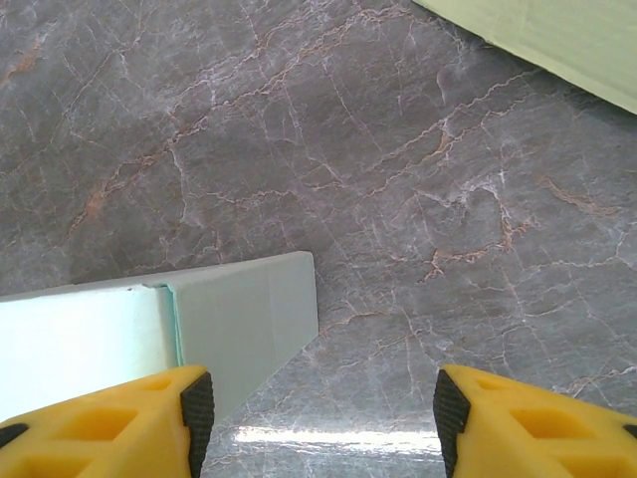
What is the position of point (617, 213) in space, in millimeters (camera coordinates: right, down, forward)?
(115, -9, 149)

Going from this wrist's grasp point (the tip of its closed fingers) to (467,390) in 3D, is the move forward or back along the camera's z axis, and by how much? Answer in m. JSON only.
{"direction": "back", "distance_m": 0.018}

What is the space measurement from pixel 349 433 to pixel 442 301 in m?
0.079

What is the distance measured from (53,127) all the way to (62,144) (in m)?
0.012

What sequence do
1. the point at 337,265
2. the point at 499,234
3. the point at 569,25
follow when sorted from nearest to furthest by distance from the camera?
the point at 569,25 < the point at 499,234 < the point at 337,265

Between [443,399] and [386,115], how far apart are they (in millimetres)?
125

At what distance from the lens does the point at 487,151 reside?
16.2 cm

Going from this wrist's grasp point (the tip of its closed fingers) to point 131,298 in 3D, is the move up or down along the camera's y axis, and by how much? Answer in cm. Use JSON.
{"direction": "up", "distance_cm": 2.0}

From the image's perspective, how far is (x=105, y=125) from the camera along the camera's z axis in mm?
221

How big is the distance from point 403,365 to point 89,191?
0.656 ft

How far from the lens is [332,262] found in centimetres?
18.5

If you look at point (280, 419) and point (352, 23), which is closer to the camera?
point (352, 23)

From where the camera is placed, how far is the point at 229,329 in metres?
0.116

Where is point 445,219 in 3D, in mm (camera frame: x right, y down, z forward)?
(53, -7, 169)

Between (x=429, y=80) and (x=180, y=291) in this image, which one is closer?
(x=180, y=291)

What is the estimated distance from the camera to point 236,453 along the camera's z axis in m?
0.206

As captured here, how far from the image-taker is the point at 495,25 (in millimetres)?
148

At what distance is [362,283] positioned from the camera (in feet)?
0.594

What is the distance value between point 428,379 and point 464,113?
118mm

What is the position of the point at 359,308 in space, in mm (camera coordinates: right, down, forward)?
(17, 34, 182)

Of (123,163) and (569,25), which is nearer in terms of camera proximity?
(569,25)

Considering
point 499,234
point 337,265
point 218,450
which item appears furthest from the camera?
point 218,450

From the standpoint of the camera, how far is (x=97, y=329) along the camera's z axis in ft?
0.326

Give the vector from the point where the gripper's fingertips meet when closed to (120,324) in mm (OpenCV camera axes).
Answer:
(-51, -13, 4)

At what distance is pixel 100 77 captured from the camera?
0.722 feet

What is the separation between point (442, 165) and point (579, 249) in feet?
0.209

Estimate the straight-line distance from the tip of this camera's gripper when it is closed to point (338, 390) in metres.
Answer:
0.102
